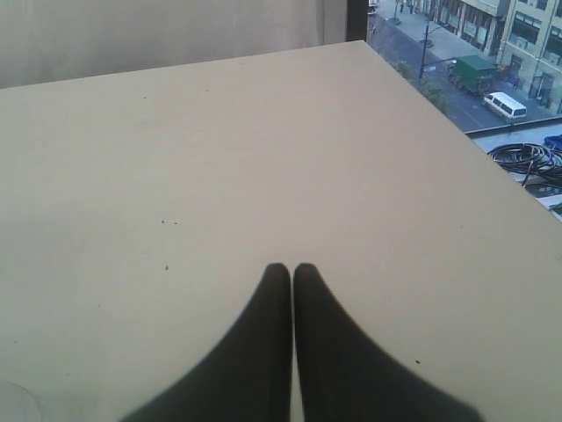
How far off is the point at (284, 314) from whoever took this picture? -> 9.3cm
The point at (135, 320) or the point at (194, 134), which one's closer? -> the point at (135, 320)
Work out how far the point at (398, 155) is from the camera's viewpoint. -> 48.1cm
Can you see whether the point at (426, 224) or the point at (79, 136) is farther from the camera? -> the point at (79, 136)
